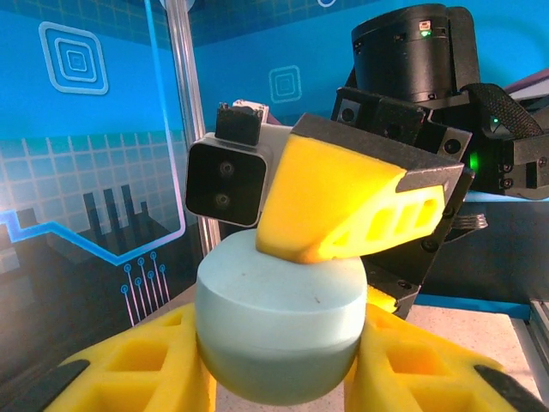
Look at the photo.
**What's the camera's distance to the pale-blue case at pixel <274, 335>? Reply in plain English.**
In camera coordinates, the pale-blue case at pixel <274, 335> has a depth of 6.3 centimetres.

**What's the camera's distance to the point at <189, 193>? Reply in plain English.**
In camera coordinates, the point at <189, 193> has a depth of 17.9 centimetres.

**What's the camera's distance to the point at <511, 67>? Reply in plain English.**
In camera coordinates, the point at <511, 67> has a depth of 58.0 centimetres.

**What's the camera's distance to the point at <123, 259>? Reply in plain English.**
In camera coordinates, the point at <123, 259> has a depth of 68.9 centimetres.

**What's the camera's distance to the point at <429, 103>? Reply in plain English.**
In camera coordinates, the point at <429, 103> has a depth of 18.6 centimetres.

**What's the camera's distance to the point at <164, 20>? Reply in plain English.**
In camera coordinates, the point at <164, 20> has a depth of 79.7 centimetres.

